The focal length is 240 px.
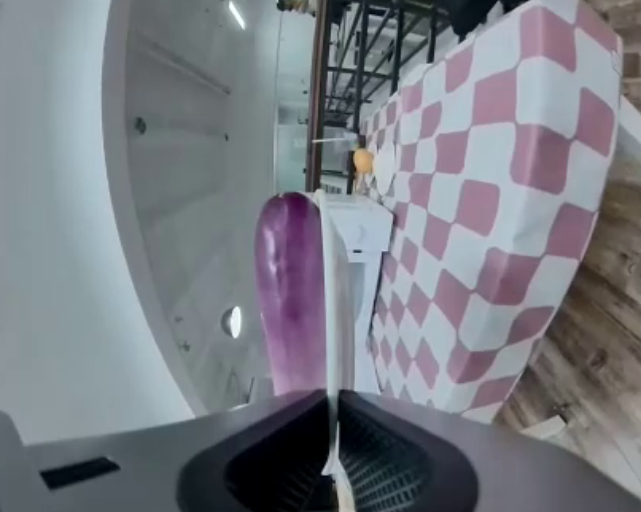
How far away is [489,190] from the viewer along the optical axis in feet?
0.793

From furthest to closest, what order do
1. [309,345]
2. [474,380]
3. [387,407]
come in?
[474,380], [309,345], [387,407]

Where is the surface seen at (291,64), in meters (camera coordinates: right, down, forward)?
(-0.680, -4.218, 4.597)

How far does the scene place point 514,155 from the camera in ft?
0.652

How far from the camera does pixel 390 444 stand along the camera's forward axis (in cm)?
6.4

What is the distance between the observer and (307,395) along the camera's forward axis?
0.310 ft

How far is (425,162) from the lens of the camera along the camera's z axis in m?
0.408

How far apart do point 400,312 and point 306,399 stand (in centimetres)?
45.8

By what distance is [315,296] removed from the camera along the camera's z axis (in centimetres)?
13.3

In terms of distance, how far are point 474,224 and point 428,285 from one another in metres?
0.148

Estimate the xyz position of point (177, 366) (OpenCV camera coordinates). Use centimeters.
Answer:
(-127.9, 94.8, 183.8)

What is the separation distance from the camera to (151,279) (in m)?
1.569

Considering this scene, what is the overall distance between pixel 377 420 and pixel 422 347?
371 mm

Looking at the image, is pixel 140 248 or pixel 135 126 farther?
pixel 135 126

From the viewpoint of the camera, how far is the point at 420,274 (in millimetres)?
420

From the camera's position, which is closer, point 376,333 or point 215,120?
point 376,333

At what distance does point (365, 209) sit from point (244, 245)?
5387 mm

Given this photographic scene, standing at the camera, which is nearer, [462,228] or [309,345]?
[309,345]

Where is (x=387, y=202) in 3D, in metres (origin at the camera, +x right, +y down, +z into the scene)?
(0.175, -0.143, 0.619)

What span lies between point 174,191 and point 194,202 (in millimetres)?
590

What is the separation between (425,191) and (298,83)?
18.944 ft

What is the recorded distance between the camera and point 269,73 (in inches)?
176.63

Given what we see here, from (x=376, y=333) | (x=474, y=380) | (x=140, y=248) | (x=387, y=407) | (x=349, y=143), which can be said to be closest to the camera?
(x=387, y=407)
